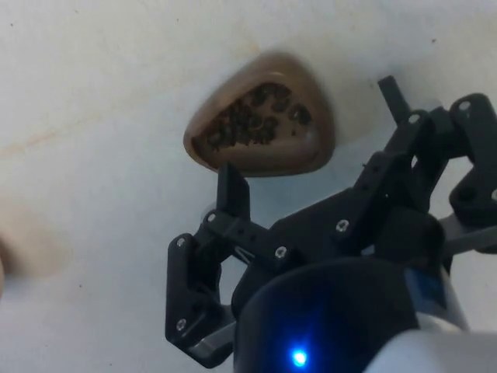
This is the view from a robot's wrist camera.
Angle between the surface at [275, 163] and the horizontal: 63°
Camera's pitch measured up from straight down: 42°
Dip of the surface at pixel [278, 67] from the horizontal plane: 84°
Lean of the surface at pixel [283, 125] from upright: 87°
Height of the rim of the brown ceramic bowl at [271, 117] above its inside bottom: 19 millimetres
